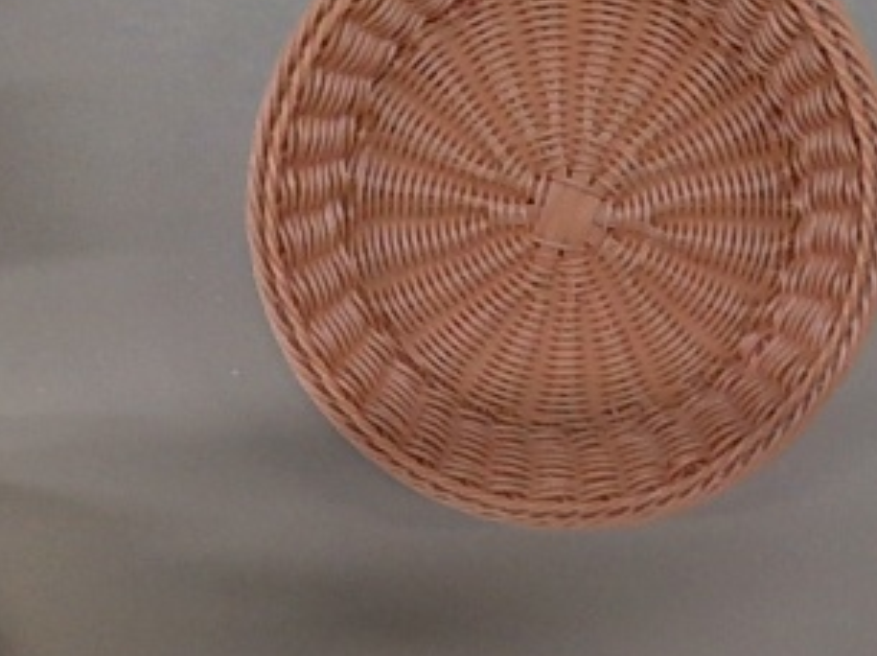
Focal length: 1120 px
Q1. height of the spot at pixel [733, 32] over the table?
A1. Its height is 0.9 inches.

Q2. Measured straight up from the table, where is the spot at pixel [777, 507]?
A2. Its height is 0.0 inches.

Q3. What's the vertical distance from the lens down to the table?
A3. It's 22.6 inches up.

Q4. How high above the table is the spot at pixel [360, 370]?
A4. Its height is 1.4 inches.

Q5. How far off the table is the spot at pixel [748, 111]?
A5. Its height is 0.6 inches.

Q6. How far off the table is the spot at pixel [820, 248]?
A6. It's 1.3 inches up.

